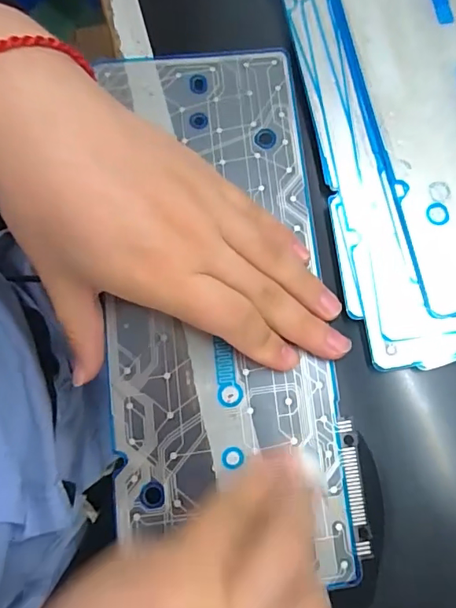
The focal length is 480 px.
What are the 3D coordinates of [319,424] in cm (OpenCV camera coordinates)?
(4.6, 5.9, 22.6)

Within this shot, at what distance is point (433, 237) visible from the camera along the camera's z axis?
0.229 m

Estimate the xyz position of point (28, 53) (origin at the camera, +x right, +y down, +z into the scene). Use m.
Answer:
(-0.074, -0.096, 0.205)

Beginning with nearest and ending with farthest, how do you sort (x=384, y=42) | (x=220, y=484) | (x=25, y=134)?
(x=25, y=134), (x=220, y=484), (x=384, y=42)

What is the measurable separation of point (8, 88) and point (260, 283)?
0.401 feet

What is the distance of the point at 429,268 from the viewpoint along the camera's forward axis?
22.5 cm

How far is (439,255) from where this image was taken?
0.226 metres

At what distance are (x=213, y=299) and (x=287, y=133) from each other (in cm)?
11.5

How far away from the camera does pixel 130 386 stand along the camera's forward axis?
0.241 metres

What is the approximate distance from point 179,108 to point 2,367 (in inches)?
7.50

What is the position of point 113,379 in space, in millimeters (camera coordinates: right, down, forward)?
(-53, 37, 243)

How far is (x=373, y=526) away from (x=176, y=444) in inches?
3.94

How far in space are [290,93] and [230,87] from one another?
3.3 cm

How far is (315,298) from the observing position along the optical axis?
0.230 metres

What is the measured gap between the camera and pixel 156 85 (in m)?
0.277

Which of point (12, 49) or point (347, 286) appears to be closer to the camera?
point (12, 49)

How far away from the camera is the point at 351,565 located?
0.208 m

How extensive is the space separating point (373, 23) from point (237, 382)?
210 mm

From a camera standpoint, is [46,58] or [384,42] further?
[384,42]

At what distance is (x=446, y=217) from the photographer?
23.1 cm

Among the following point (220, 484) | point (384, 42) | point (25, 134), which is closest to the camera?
point (25, 134)

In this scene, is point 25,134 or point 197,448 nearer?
point 25,134

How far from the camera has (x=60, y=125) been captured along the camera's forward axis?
7.96 inches
